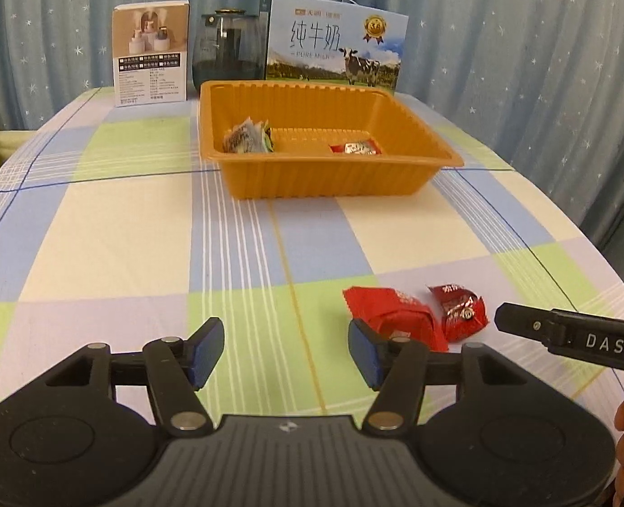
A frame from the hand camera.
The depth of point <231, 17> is 45.4 centimeters.
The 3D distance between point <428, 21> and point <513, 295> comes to 76.8 centimeters.
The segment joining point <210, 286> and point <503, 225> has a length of 35.1 centimeters.
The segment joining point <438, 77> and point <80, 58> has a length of 105.1 centimeters.
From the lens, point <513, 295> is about 28.6 centimeters away.
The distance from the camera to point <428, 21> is 69.1 centimeters.
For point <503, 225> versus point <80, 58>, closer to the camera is point <503, 225>.
